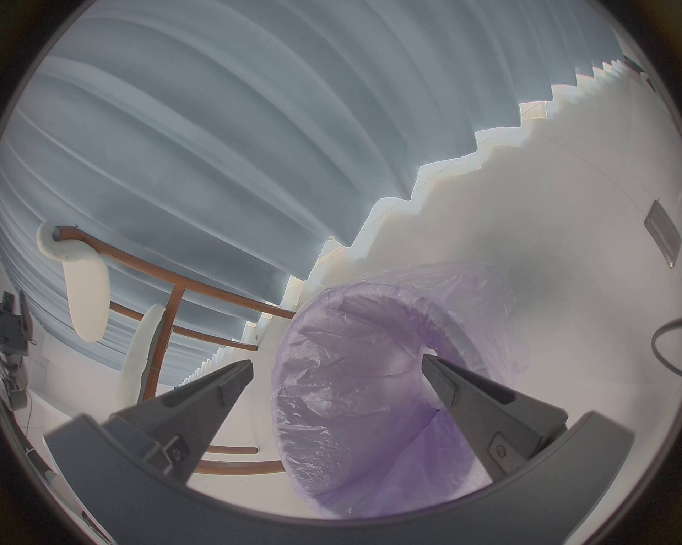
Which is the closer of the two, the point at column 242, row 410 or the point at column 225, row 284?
the point at column 225, row 284

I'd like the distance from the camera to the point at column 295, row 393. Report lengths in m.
approximately 0.189 m

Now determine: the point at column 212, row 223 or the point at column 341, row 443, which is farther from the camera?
the point at column 212, row 223

